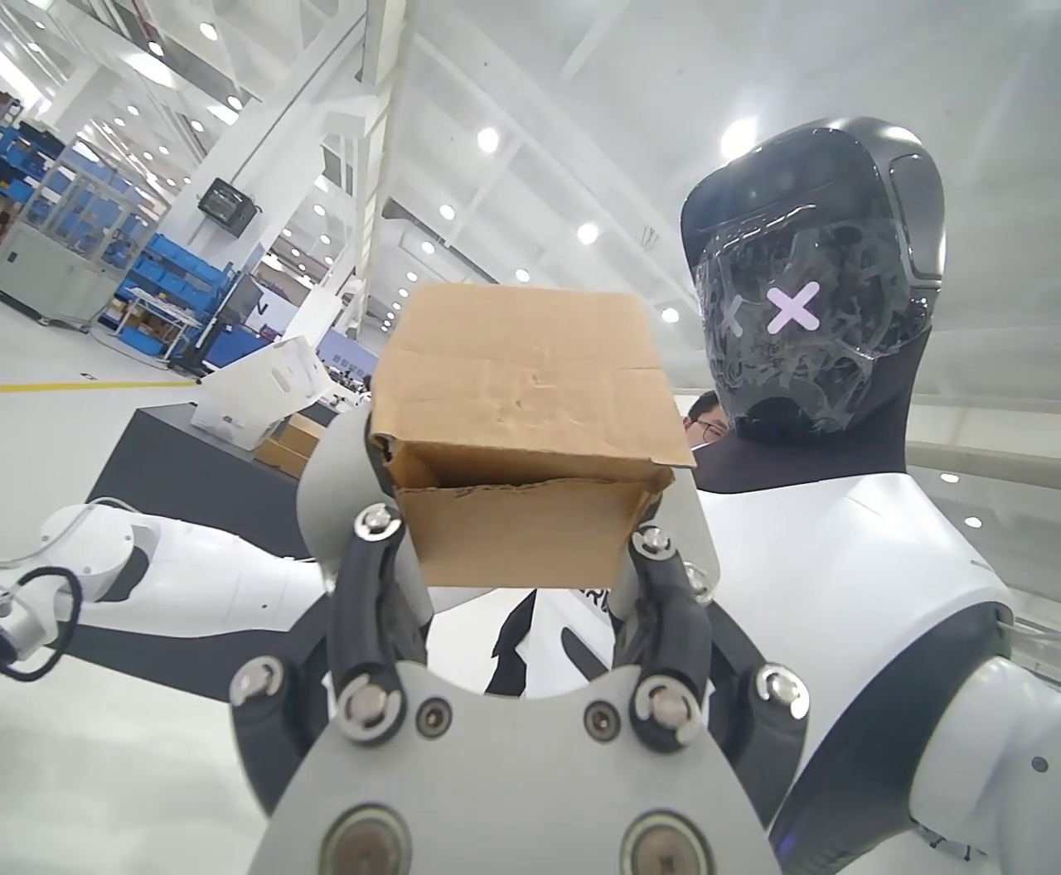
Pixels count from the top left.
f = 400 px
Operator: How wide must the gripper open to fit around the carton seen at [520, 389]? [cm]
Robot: 7.9
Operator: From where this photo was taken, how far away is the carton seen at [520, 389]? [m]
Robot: 0.108
